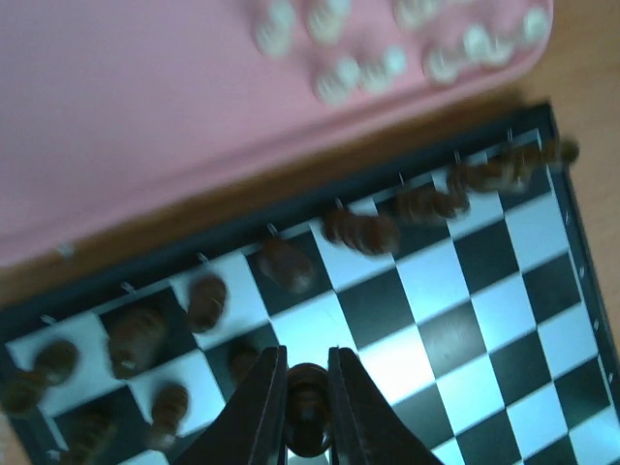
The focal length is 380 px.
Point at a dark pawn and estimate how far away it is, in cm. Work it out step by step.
Pixel: (283, 262)
Edge pixels: (275, 281), (299, 249)
Apparent size = √((299 − 275)² + (281 − 249)²) = 40 px
Actual size ≈ 1.3 cm
Distance = focal length × actual size / apparent size = 380 × 1.3 / 40 = 12.3 cm
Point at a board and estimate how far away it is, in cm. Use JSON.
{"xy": [477, 326], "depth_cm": 18.8}
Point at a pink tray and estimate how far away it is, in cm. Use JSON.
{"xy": [142, 106], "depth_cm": 16.2}
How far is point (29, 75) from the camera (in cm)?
15.2
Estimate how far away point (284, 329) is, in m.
0.167
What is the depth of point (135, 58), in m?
0.160
